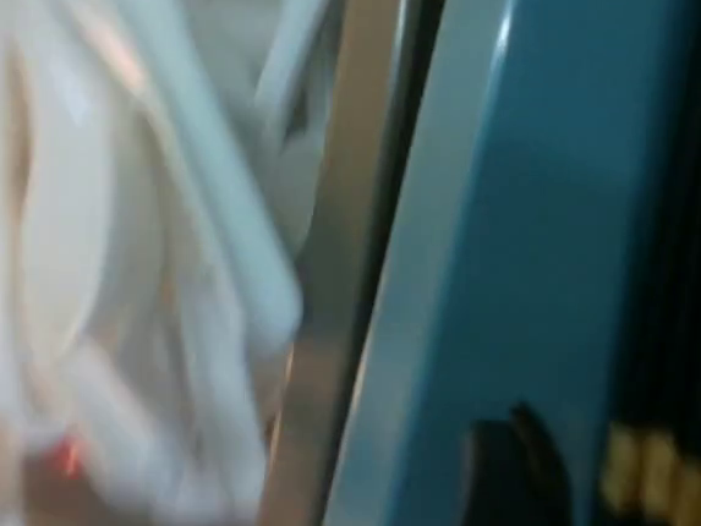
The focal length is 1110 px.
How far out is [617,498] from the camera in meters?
0.242

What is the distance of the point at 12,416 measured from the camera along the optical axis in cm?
24.8

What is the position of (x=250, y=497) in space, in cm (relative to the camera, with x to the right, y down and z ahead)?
(-2.1, 5.0, 23.8)

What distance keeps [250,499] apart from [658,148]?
0.115 metres

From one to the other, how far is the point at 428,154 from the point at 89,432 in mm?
101

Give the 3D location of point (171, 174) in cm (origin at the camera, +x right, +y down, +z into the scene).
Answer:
(-3.6, -1.8, 22.2)

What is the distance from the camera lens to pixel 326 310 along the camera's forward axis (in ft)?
0.701

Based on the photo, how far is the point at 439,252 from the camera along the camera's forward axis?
0.200 metres

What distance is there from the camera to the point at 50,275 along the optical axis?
0.766ft

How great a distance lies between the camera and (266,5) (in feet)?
0.826

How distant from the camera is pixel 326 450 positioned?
0.216 m

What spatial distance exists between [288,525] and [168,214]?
0.067 meters

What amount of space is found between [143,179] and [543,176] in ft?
0.261

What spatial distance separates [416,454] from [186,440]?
5.9cm

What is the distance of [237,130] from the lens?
23.8 cm

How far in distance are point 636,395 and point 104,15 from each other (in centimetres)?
14.0

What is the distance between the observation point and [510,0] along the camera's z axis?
0.631 feet

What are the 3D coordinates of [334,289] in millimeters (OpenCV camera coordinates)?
(-3, 5, 212)
